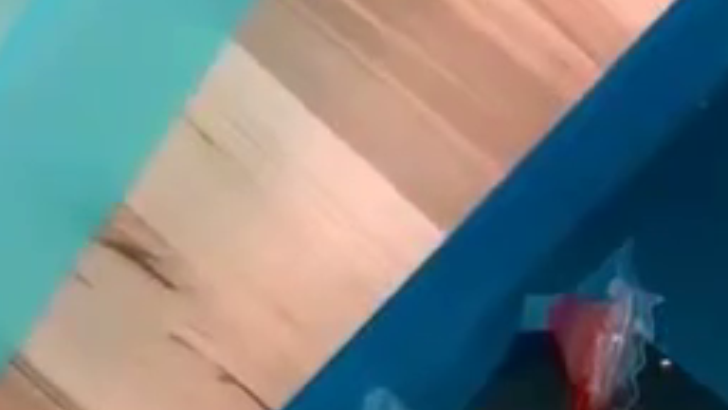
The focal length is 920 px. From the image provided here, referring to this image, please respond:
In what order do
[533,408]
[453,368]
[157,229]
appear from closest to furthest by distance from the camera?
[533,408]
[453,368]
[157,229]

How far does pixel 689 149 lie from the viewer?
6.39 inches

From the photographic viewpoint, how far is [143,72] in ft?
0.65

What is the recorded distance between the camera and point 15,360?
22.9 centimetres

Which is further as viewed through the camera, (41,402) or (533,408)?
(41,402)

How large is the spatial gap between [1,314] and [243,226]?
0.06 meters

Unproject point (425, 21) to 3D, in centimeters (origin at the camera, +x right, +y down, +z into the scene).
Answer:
(1.2, -3.5, 17.8)

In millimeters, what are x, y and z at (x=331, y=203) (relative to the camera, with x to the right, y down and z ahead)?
(-6, 0, 191)

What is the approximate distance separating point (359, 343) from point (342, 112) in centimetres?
7.5

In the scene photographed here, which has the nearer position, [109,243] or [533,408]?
[533,408]

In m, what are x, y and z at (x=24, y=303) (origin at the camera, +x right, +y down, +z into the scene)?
(-0.075, 0.022, 0.220)

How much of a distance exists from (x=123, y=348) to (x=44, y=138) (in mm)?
70

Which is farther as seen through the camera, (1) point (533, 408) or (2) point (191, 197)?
(2) point (191, 197)

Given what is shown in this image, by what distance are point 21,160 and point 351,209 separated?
61 mm

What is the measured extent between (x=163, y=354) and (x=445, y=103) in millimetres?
86

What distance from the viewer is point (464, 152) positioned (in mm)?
179

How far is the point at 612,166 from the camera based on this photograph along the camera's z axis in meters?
0.17

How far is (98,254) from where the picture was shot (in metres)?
0.21

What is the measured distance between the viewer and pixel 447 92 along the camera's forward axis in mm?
178

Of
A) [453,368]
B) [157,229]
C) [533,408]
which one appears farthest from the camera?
[157,229]

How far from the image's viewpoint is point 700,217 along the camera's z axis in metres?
0.16

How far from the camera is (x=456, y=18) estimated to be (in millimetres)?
175

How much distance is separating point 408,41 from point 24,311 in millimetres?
110
